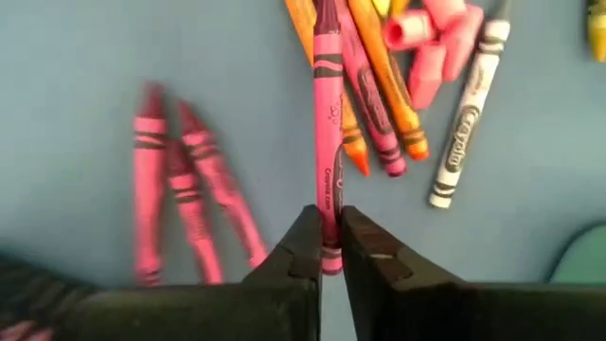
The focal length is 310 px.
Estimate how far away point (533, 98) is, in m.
0.136
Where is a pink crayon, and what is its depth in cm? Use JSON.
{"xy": [199, 137], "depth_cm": 11.7}
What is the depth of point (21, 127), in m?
0.113
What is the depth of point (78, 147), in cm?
11.8
